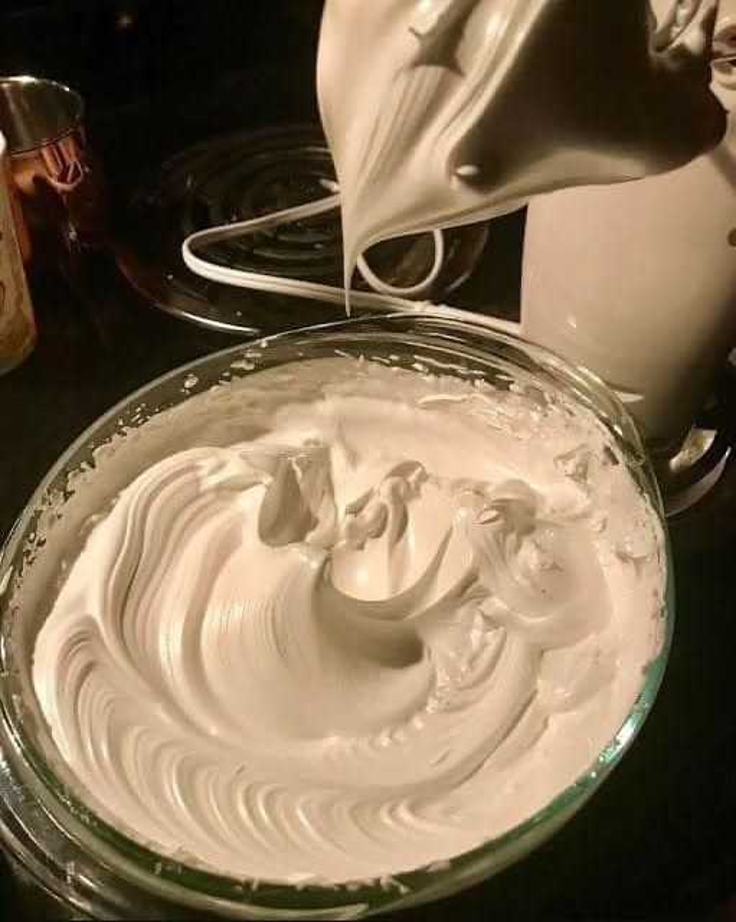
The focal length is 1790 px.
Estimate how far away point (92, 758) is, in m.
0.571
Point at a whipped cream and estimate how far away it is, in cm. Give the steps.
Pixel: (352, 621)
Opposite edges: (49, 721), (654, 522)
Span in pixels = √((654 − 49)² + (721 − 522)²) = 637 px
Physical span ≈ 21.5 cm
Depth = focal length × physical span ÷ span in pixels = 1790 × 21.5 ÷ 637 = 60.4 cm
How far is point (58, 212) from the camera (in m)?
0.747
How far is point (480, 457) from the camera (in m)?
0.673
